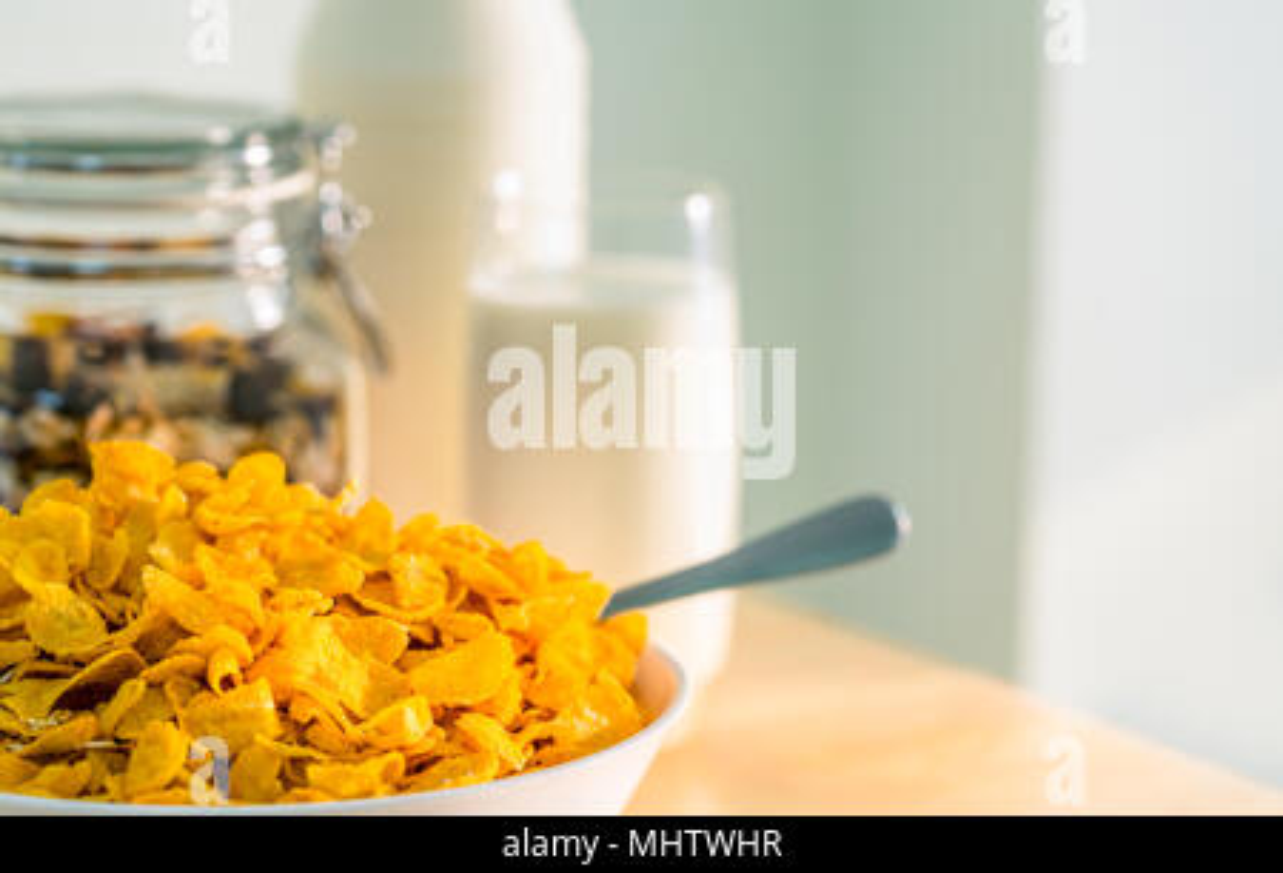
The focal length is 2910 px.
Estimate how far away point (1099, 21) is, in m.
1.02
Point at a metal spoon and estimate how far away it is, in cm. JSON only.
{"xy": [782, 554], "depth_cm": 60.9}
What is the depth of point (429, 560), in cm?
60.4
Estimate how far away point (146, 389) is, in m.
0.74
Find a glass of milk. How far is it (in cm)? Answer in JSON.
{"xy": [608, 386], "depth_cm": 75.2}
